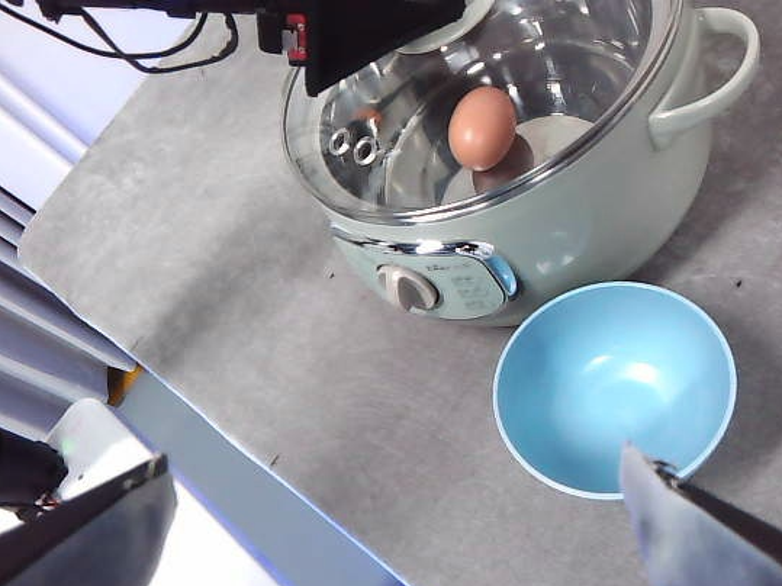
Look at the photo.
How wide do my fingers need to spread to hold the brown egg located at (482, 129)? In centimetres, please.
4.2 centimetres
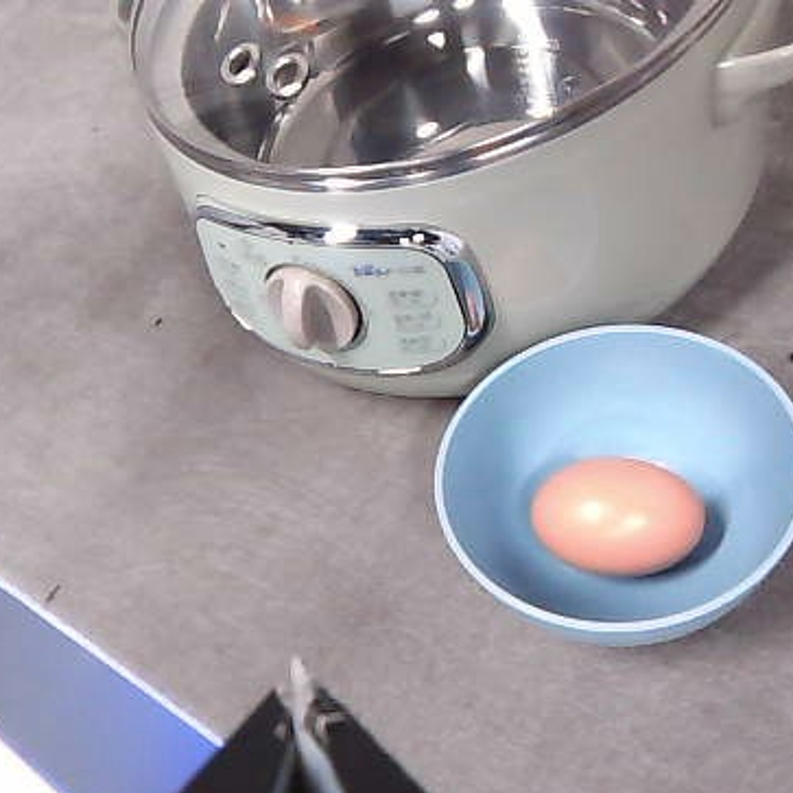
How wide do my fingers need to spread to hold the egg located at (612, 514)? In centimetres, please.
5.8 centimetres
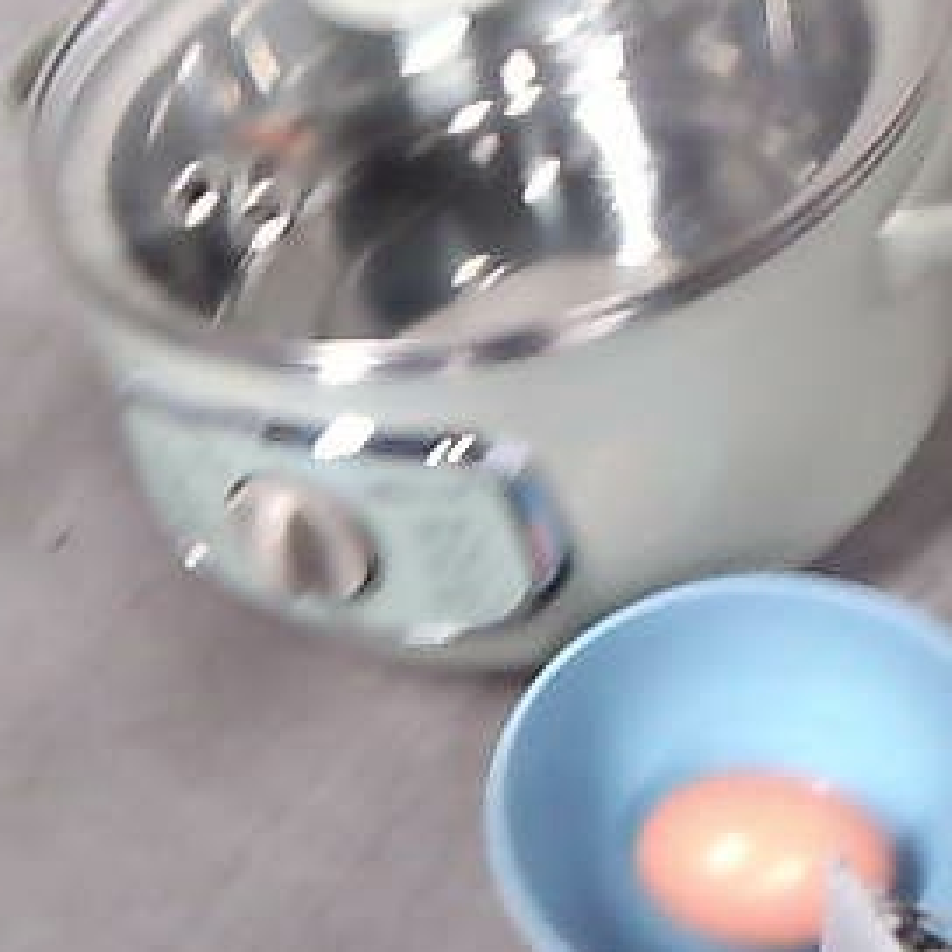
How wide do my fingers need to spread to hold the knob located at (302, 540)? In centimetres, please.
3.4 centimetres
